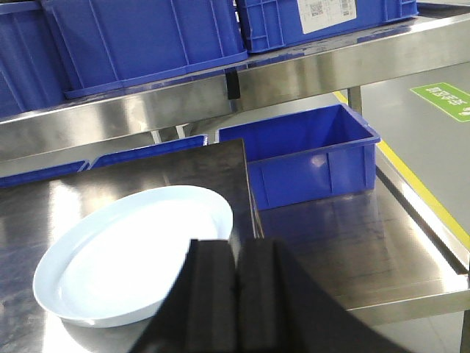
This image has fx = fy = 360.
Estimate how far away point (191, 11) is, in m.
0.64
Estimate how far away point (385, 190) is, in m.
1.09
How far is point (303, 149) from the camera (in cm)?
128.6
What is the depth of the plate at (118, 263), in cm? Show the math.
Real size ≈ 18.0 cm
Edge pixels: (64, 320), (194, 186)
Size in pixels = √((194 − 64)² + (320 − 186)²) = 187 px
Depth = focal length × real size / size in pixels = 360 × 18.0 / 187 = 34.7 cm
